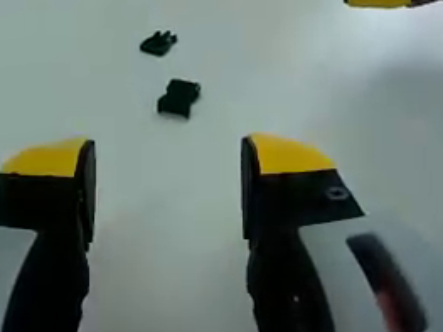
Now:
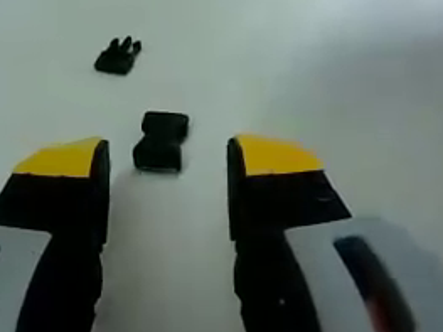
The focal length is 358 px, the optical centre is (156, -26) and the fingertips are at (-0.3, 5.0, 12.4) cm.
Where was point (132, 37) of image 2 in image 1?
[170, 32]
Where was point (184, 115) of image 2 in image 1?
[197, 85]
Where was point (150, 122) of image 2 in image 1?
[173, 86]
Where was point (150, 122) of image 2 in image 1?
[173, 86]
